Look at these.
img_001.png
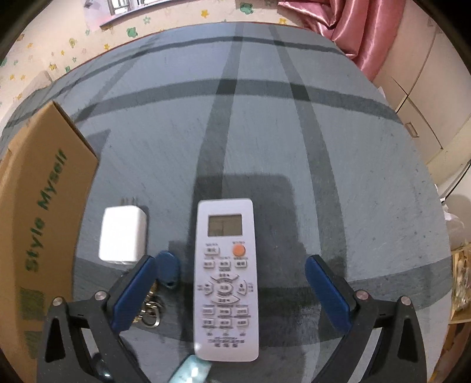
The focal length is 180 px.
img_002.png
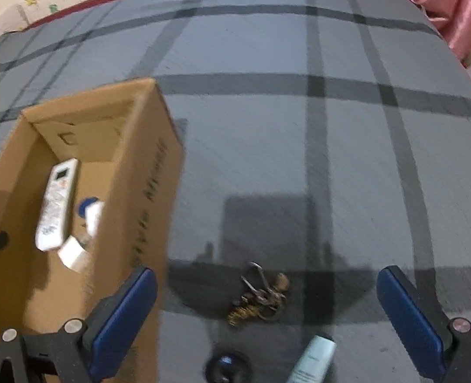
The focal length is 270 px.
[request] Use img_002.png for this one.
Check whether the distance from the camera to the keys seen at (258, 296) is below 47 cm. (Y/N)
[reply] Y.
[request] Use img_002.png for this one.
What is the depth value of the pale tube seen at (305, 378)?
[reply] 17.4 cm.
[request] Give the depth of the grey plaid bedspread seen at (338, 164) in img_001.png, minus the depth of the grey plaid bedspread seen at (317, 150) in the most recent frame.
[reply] -13.4 cm.
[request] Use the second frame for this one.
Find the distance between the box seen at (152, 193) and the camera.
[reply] 23.3 cm.
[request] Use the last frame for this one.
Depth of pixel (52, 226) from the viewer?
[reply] 27.3 cm.
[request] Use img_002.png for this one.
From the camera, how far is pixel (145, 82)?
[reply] 23.2 cm.
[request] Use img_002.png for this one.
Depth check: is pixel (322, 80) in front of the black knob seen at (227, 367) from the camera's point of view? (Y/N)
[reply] N.
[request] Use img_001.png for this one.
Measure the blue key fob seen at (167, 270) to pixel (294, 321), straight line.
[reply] 11.3 cm.
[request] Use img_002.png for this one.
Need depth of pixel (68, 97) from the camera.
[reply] 24.8 cm.
